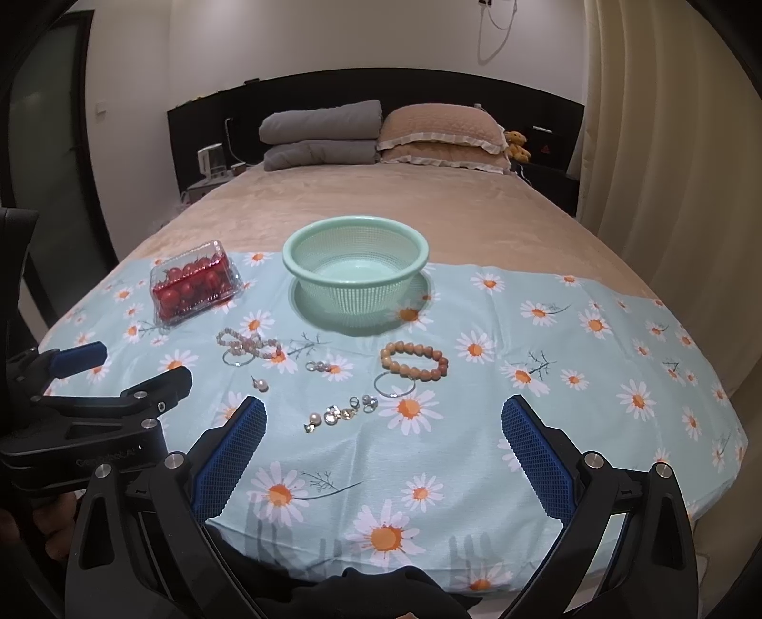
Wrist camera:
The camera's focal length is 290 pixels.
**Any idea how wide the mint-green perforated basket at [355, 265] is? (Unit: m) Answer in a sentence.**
The width of the mint-green perforated basket at [355, 265] is 0.179 metres.

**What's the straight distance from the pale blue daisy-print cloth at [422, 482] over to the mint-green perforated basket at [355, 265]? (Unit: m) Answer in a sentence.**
Between the pale blue daisy-print cloth at [422, 482] and the mint-green perforated basket at [355, 265], the distance is 0.372 metres.

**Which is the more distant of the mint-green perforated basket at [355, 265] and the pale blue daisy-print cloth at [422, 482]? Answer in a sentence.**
Looking at the mint-green perforated basket at [355, 265] and the pale blue daisy-print cloth at [422, 482], the one further back is the mint-green perforated basket.

